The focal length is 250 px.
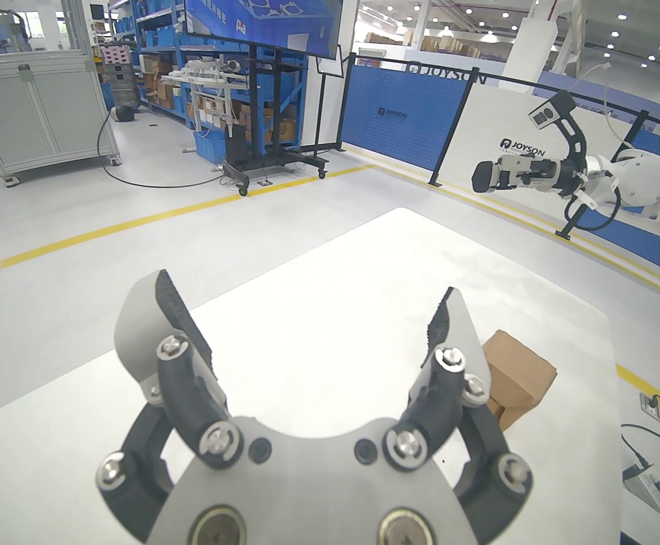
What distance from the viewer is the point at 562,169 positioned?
35.8 centimetres

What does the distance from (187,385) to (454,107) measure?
11.153 feet

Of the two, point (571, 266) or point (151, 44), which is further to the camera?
point (151, 44)

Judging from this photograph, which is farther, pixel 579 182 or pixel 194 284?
pixel 194 284

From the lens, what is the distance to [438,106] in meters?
2.597

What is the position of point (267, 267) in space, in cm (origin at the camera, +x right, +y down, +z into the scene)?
(-26.7, -5.6, 140.2)

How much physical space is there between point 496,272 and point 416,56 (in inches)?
164.60

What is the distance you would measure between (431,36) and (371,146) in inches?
95.52

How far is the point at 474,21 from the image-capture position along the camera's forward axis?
349.8cm

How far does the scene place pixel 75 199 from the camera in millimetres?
1693

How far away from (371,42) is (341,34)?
134.3 cm

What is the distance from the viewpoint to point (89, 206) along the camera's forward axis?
64.72 inches

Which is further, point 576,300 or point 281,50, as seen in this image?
point 281,50

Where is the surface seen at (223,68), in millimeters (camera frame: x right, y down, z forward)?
(-841, -1909, 2149)

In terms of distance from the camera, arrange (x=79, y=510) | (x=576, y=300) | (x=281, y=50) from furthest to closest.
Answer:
1. (x=281, y=50)
2. (x=576, y=300)
3. (x=79, y=510)

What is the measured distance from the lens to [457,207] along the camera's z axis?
2.539 meters

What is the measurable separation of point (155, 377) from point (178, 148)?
3.519 m

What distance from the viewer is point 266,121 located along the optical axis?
8.510ft

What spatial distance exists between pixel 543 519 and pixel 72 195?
2.700 m

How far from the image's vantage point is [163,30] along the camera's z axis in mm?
3182

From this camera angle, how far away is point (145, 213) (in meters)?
1.662

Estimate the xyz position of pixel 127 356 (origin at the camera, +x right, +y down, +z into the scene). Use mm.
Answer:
(-58, 24, 74)

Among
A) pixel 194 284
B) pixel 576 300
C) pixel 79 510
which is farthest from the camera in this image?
pixel 194 284
